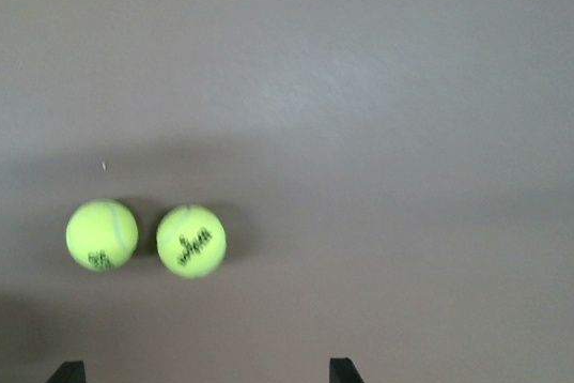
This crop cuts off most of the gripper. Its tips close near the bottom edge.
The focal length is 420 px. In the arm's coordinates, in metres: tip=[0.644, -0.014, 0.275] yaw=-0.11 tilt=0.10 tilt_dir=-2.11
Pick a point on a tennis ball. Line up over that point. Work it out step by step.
Tennis ball: at (191, 235)
Going straight down, the gripper lands at: (233, 220)
Gap right in the picture ~ -0.035 m
Gap up in the picture ~ -0.002 m
Picture right, in the arm's axes = (cos(yaw), sin(yaw)) = (cos(-0.11), sin(-0.11)) = (0.994, -0.110)
Picture up, in the arm's axes = (-sin(yaw), cos(yaw)) = (0.110, 0.994)
Move = gap right * picture right + gap up * picture up = -0.035 * (0.994, -0.110) + (-0.002) * (0.110, 0.994) = (-0.035, 0.002) m
Goal = tip + move = (0.644, -0.014) + (-0.035, 0.002) = (0.609, -0.012) m
Length of the move = sqrt((-0.035)**2 + 0.002**2) = 0.035 m
Lined up before moving (within 0.02 m)? 0.035 >= 0.02, so no
